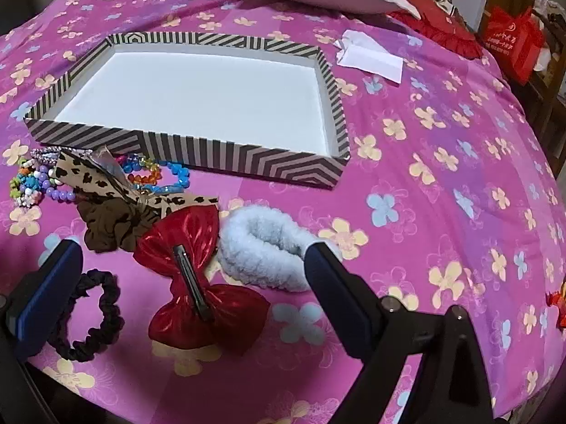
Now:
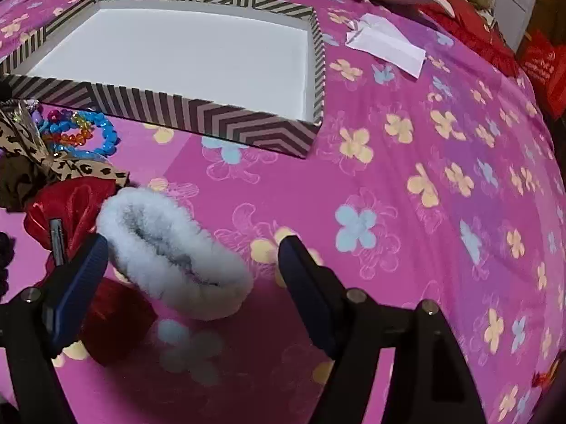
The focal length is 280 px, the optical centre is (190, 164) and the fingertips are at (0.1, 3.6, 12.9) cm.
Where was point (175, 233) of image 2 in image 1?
[287, 231]
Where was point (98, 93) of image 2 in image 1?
[149, 141]
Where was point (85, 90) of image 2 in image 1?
[135, 138]
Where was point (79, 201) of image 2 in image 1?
[192, 227]
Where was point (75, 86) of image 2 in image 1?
[124, 134]
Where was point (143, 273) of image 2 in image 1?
[275, 265]
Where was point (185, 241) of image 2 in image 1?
[295, 236]
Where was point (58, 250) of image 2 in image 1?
[189, 271]
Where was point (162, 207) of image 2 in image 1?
[273, 216]
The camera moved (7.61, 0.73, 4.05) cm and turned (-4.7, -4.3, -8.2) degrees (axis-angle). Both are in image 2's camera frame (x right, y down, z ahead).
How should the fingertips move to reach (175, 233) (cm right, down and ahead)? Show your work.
Match in image 1: (287, 231)
Lens distortion: small
Corrected for the turn = (287, 231) rotated by (4.7, 4.3, 8.2) degrees = (300, 223)
Parallax in x = 300 - 175 = 125 px
Pixels from centre = 300 - 190 = 110 px
Depth = (focal length × move right - pixels from centre × move ahead) / parallax = (280 × 7.61 - 110 × 4.05) / 125 = (2130.8 - 445.5) / 125 = 1685.3 / 125 = 13.5 cm
Right of the camera = (x - centre x) × depth / focal length = (175 - 190) × 13.5 / 280 = -0.7 cm
Down from the camera = (y - centre y) × depth / focal length = (233 - 164) × 13.5 / 280 = 3.3 cm
From the fingertips = (right, down, depth) - fingertips = (-0.7, 3.3, 13.5) - (0.1, 3.6, 12.9) = (-0.8, -0.3, 0.6) cm
If I closed now, would that point be between the fingertips? maybe
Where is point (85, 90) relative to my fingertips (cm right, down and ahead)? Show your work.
Match in image 1: (135, 138)
Lens distortion: too large to triangulate
Depth by eye ≈ 22.1 cm
Right of the camera ≈ -9.0 cm
Down from the camera ≈ -6.3 cm
From the fingertips = (right, down, depth) - fingertips = (-9.0, -6.3, 22.1) - (0.1, 3.6, 12.9) = (-9.1, -9.9, 9.2) cm
If I closed now, would that point be between the fingertips? no
